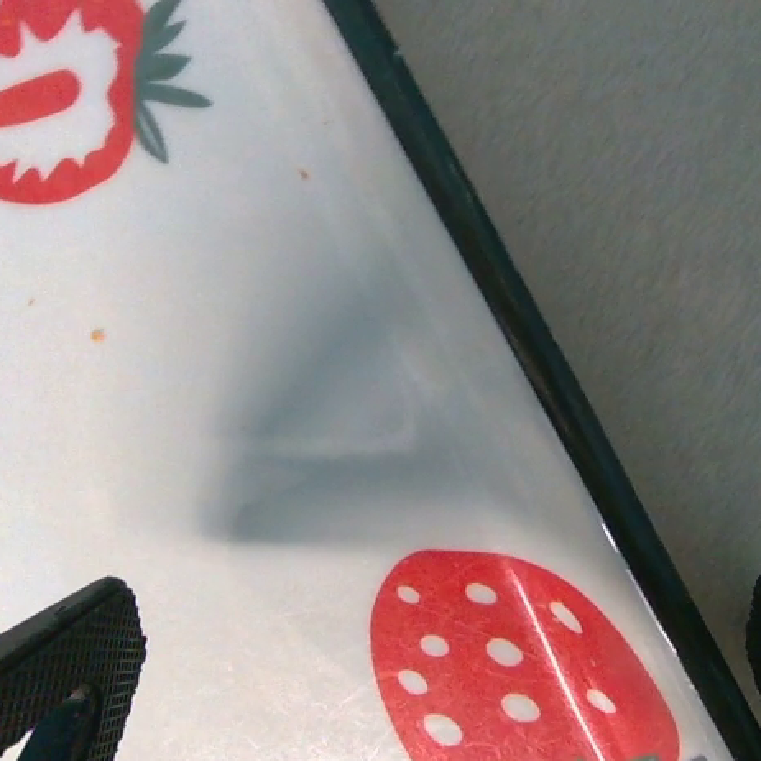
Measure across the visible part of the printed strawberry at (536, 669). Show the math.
True size ≈ 4.4 cm
Edges: (375, 669), (645, 669)
Apparent size = 645 − 375 = 270 px
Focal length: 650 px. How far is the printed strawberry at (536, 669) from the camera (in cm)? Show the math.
Distance from the camera = focal length × true size / apparent size = 650 × 4.4 / 270 = 10.6 cm
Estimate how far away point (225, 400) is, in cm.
11.1
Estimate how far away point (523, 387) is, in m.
0.10
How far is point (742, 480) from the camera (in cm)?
9.6
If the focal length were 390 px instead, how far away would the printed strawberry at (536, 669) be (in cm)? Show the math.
Distance from the camera = focal length × true size / apparent size = 390 × 4.4 / 270 = 6.4 cm
